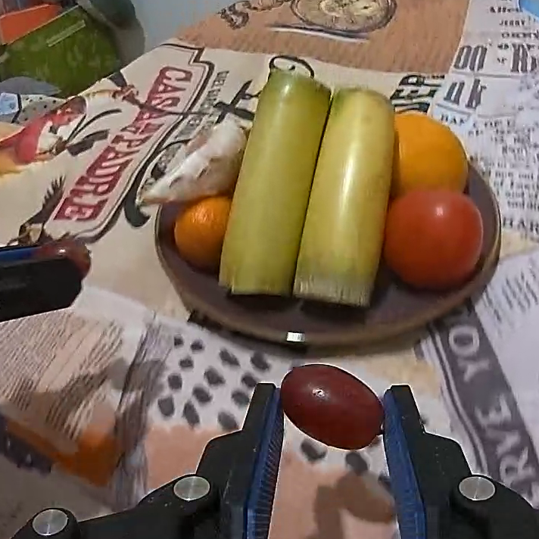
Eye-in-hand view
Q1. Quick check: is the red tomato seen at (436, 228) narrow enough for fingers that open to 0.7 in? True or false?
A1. false

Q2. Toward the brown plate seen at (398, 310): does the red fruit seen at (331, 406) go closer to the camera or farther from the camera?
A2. farther

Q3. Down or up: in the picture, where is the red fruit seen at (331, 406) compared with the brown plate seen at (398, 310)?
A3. down

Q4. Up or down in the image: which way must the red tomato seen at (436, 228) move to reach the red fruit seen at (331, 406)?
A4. down

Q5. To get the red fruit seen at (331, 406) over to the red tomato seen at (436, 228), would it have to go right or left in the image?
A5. right

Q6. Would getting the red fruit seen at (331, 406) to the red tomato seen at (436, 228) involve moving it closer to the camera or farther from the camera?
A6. farther

